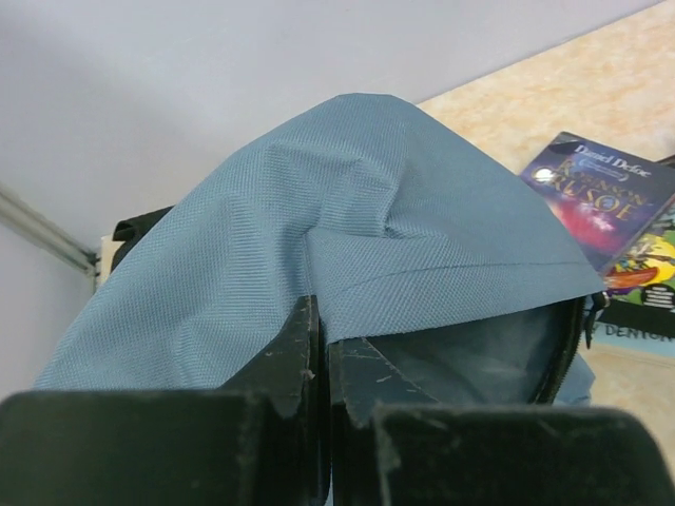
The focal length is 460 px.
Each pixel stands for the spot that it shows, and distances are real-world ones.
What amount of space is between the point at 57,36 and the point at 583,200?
620mm

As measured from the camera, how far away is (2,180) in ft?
2.040

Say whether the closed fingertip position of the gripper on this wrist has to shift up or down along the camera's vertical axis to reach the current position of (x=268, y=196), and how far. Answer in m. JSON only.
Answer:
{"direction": "up", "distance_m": 0.039}

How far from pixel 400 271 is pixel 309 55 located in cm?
54.3

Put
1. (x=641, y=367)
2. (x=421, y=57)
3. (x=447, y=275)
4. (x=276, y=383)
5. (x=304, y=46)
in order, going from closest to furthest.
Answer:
(x=276, y=383) → (x=447, y=275) → (x=641, y=367) → (x=304, y=46) → (x=421, y=57)

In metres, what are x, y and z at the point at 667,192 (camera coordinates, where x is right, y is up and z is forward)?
(0.342, 0.063, 0.478)

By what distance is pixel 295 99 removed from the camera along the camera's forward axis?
0.656 m

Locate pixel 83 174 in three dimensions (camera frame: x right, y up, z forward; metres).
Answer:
(-0.372, 0.115, 0.652)

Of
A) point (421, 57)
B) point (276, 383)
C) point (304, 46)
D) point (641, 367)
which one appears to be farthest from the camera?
point (421, 57)

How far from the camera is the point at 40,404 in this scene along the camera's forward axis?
33 mm

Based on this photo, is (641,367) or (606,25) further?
(606,25)

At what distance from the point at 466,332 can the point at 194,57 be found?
0.522 m

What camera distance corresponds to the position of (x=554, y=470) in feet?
0.100

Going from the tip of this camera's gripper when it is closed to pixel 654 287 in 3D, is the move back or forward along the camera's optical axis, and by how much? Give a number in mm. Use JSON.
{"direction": "forward", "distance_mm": 312}

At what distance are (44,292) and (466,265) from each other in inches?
27.84

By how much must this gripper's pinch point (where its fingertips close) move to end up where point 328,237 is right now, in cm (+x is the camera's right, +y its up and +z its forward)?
(0.1, 2.4, 0.1)

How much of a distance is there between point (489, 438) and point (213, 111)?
66.4cm

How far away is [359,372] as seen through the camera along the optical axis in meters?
0.086

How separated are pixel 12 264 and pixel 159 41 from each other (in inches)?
14.89

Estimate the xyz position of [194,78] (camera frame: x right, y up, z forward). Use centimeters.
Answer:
(-18.7, 22.8, 58.8)

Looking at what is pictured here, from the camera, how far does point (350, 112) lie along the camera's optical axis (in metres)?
0.175

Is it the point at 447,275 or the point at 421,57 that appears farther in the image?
the point at 421,57

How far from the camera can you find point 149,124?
2.039 ft

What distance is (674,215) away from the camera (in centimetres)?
48.4

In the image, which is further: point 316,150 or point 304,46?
point 304,46

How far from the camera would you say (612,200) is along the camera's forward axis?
1.632 feet

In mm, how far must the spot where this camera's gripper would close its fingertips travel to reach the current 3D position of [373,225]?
33
